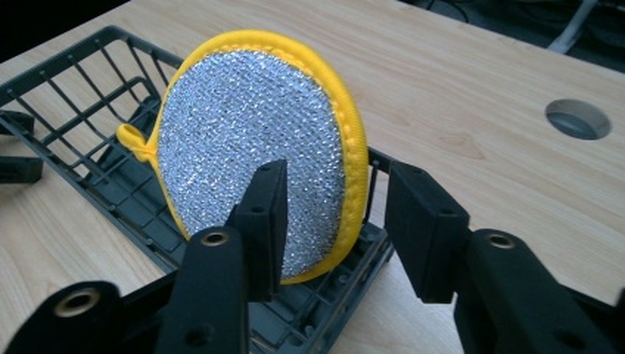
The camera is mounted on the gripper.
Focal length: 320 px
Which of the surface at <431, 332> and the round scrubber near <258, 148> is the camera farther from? surface at <431, 332>
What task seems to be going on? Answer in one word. Grasping
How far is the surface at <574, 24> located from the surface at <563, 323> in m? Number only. 1.623
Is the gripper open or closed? The gripper is open.
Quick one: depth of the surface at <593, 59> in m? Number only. 1.277
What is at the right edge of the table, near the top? It is a round hole in the tabletop.
